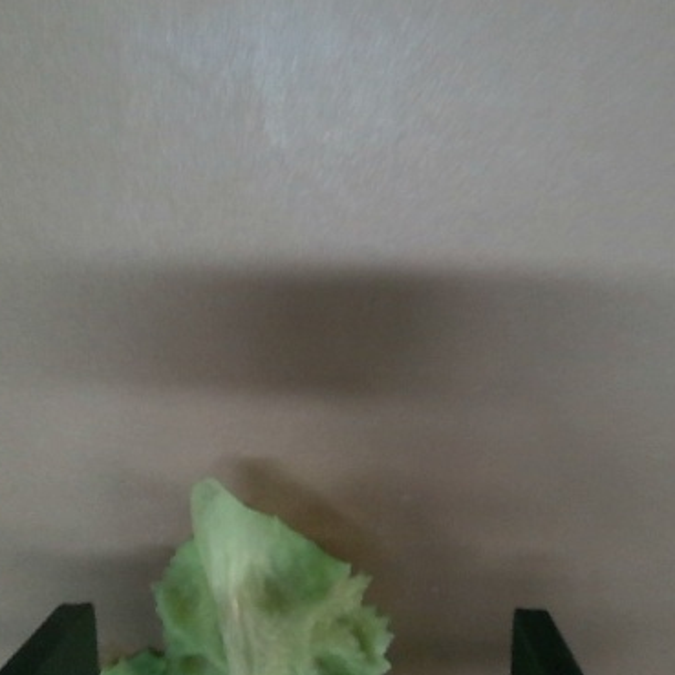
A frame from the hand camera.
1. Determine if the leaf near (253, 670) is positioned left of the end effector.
Yes
